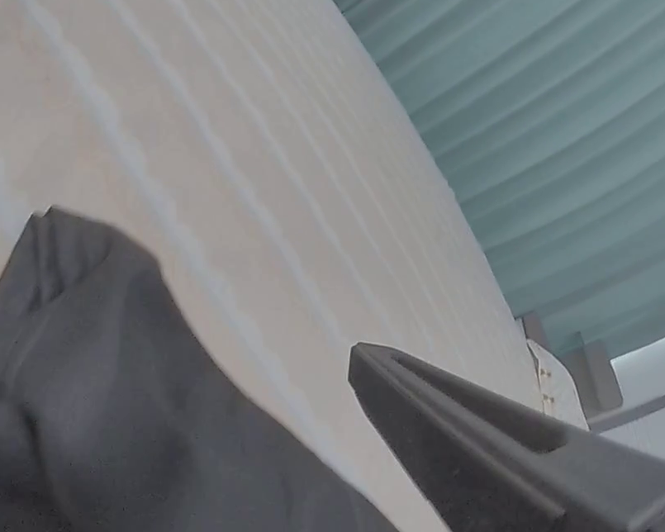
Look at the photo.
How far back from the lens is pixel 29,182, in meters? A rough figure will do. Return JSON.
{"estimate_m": 0.13}

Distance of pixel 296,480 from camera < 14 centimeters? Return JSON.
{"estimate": false}

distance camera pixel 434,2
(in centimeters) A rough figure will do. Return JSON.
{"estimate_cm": 128}

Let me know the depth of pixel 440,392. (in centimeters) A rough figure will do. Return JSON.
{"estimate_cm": 9}

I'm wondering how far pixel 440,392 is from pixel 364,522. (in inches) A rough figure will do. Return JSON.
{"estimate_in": 9}

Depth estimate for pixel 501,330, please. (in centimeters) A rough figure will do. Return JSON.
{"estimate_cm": 106}

